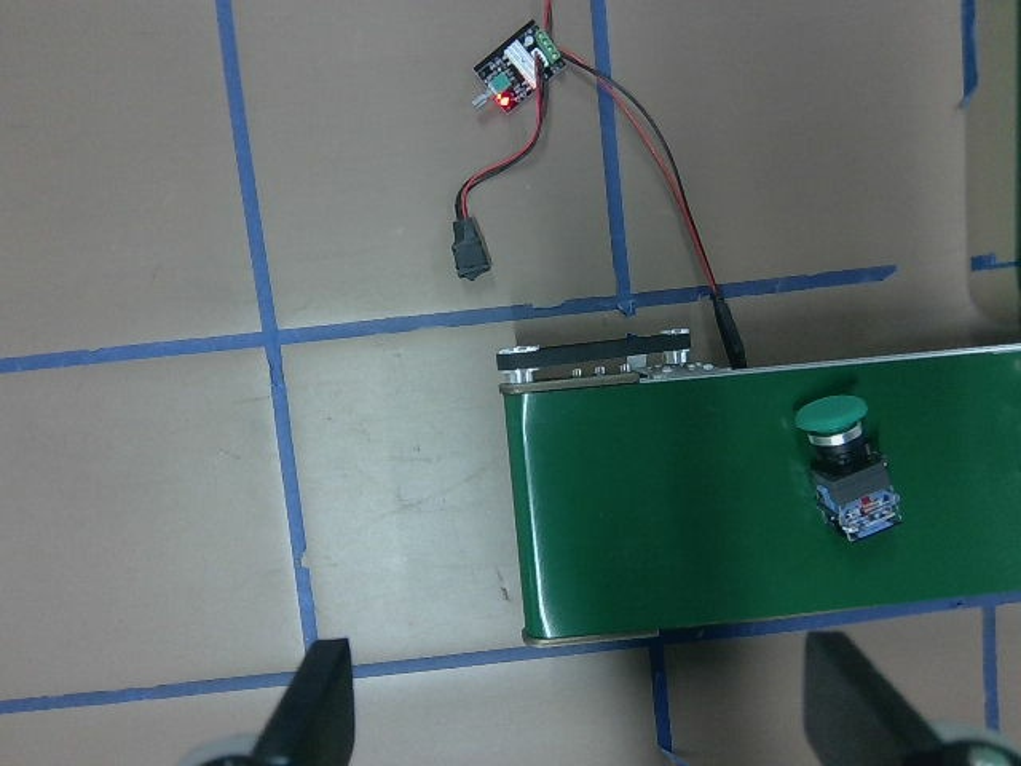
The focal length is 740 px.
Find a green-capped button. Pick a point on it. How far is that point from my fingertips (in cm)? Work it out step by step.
Where the fingertips would meet: at (572, 651), depth ~ 16.0 cm
Green-capped button: at (831, 414), depth ~ 42.7 cm
Forward = object depth - fingertip depth = 42.7 - 16.0 = 26.7 cm
Right of the fingertips ~ 17.0 cm
Down from the fingertips ~ -4.1 cm
Total distance = sqrt(forward**2 + right**2 + down**2) = sqrt(26.7**2 + 17.0**2 + (-4.1)**2) = 31.9 cm
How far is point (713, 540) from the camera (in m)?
0.44
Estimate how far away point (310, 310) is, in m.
0.49
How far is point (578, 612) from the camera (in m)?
0.44
